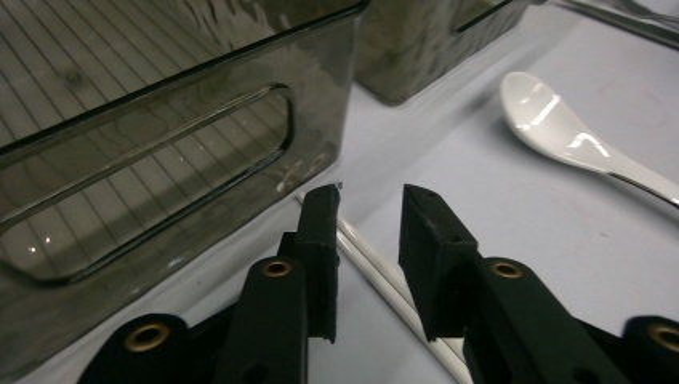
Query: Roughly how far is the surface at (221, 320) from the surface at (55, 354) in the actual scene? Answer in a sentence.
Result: The distance is about 0.09 meters.
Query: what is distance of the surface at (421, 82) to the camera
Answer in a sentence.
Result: That's 0.19 meters.
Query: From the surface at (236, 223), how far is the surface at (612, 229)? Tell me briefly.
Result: Close to 0.17 meters.
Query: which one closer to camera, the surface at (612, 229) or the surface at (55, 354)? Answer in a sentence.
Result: I'd say the surface at (55, 354).
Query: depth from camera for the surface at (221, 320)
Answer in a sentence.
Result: I'd say 0.06 meters.
